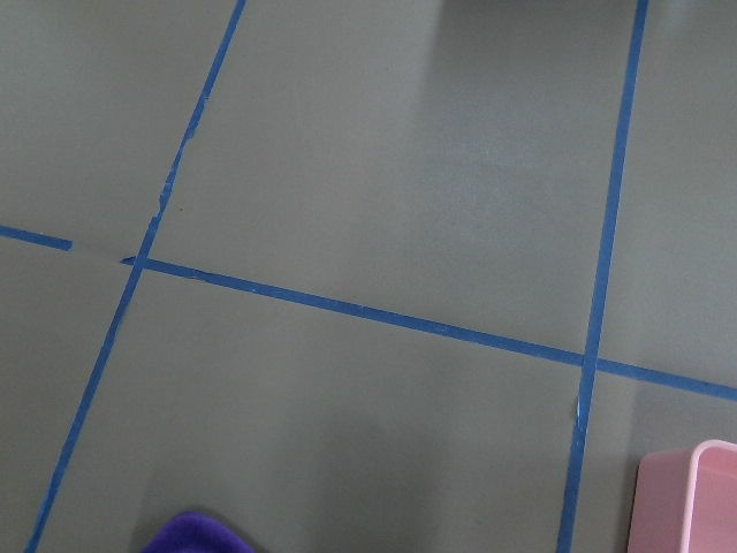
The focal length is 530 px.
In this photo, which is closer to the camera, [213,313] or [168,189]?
[213,313]

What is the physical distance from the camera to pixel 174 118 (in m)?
0.527

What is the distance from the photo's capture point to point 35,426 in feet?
1.487

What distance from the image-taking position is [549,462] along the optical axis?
0.408 meters

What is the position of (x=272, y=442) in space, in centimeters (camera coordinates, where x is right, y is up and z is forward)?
(-7.9, -13.6, 43.2)

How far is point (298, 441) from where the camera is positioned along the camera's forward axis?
0.430 meters

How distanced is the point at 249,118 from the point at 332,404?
28.6cm

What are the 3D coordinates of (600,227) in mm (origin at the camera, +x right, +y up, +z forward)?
(197, 40, 455)

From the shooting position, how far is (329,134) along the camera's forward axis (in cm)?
50.6

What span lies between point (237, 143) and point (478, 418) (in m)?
0.334

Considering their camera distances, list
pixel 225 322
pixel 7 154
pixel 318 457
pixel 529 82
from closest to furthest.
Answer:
1. pixel 318 457
2. pixel 225 322
3. pixel 529 82
4. pixel 7 154

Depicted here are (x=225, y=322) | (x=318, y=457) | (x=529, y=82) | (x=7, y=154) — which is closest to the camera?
(x=318, y=457)

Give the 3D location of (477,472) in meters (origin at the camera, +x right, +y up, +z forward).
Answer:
(0.083, -0.153, 0.411)

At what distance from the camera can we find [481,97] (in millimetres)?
501

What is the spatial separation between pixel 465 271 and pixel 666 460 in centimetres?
19.9

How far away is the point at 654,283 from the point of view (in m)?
0.438

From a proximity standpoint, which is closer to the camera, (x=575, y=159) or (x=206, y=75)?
(x=575, y=159)

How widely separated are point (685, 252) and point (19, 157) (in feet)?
2.064

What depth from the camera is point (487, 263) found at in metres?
0.456

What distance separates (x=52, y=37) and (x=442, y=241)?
0.477m

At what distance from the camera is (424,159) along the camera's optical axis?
0.489m

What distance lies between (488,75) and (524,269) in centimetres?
19.4
